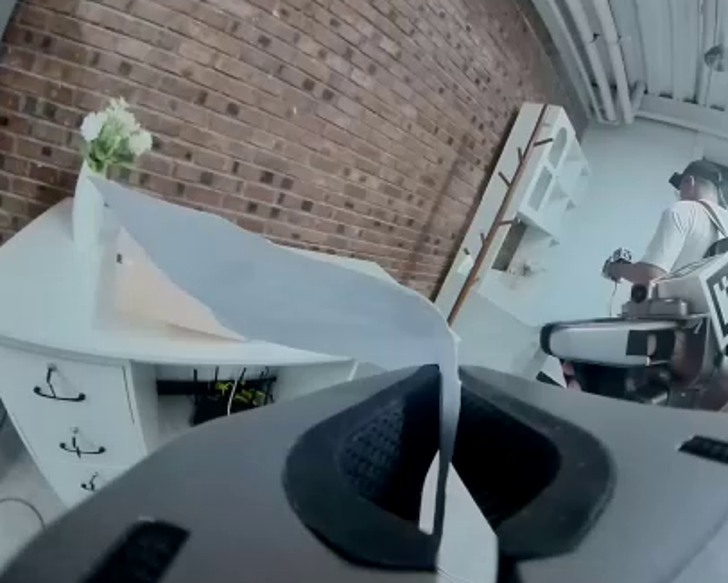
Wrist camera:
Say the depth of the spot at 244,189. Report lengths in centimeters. 92.1
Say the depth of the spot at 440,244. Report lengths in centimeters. 153.0
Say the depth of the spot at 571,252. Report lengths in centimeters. 177.9
